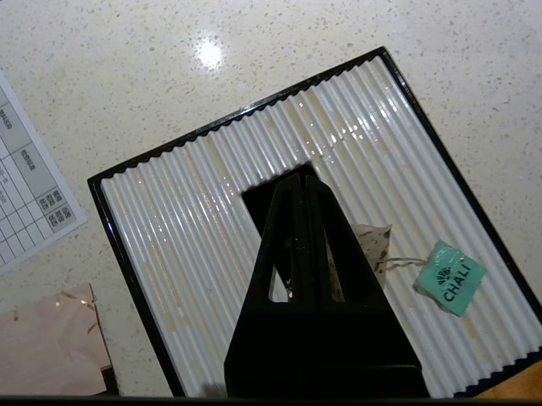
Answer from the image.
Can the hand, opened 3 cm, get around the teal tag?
yes

